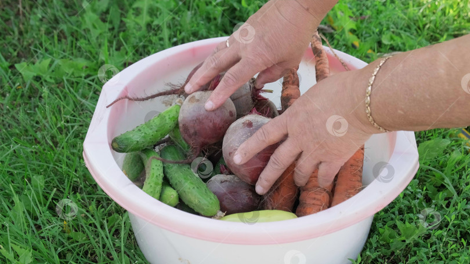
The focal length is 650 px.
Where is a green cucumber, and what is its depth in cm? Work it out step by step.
Position in the image: (188, 183)
Endpoints: (162, 149), (213, 215)
Span in pixels = √((213 − 162)² + (215 − 149)²) = 83 px
Actual span ≈ 9.3 cm
Depth = focal length × actual span ÷ span in pixels = 650 × 9.3 ÷ 83 = 72.8 cm
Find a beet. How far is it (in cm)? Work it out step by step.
Position in the image: (239, 138)
Endpoints: (245, 116), (248, 183)
Span in pixels = √((248 − 245)² + (183 − 116)²) = 67 px
Actual span ≈ 7.4 cm
Depth = focal length × actual span ÷ span in pixels = 650 × 7.4 ÷ 67 = 71.8 cm
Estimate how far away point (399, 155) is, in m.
0.716
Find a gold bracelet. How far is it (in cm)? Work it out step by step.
Position in the image: (368, 96)
Endpoints: (372, 124), (382, 59)
Span in pixels = √((382 − 372)² + (124 − 59)²) = 66 px
Actual span ≈ 6.2 cm
Depth = focal length × actual span ÷ span in pixels = 650 × 6.2 ÷ 66 = 61.1 cm
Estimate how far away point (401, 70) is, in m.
0.605
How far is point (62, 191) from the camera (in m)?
0.855
